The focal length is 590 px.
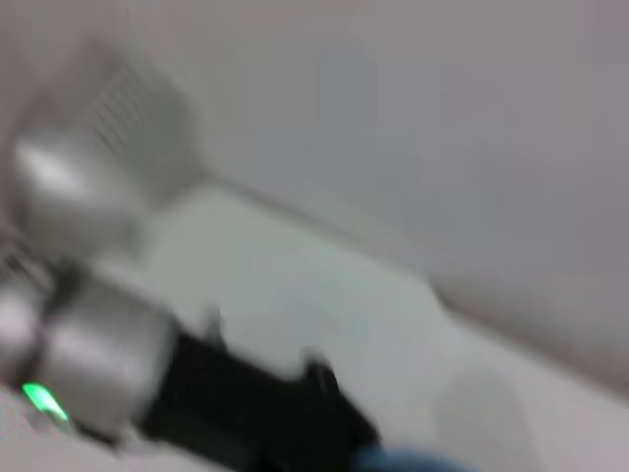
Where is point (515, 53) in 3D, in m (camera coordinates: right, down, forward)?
(0.110, -0.104, 0.339)

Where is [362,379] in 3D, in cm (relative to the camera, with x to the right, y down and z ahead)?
(3.2, 10.9, 46.0)

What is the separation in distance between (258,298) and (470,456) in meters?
0.247

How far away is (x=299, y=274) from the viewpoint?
57.1 centimetres

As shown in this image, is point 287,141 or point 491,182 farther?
point 287,141

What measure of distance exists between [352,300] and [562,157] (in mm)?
229

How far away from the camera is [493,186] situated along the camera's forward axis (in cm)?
42.3

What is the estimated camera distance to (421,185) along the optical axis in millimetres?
484

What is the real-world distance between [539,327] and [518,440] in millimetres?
104

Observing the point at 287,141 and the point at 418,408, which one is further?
the point at 287,141

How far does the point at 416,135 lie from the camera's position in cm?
44.9

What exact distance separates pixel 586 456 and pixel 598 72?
23.0 centimetres

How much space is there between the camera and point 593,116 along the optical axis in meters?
0.326

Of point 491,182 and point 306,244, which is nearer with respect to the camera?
point 491,182

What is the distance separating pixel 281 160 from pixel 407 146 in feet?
0.639

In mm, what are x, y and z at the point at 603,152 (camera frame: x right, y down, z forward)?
(158, -47, 337)

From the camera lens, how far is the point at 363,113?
1.567ft

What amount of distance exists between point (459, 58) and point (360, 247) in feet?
0.796

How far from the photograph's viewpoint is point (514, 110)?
364mm

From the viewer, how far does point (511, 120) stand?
1.219 ft

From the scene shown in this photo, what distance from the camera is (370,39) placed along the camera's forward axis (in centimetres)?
41.7
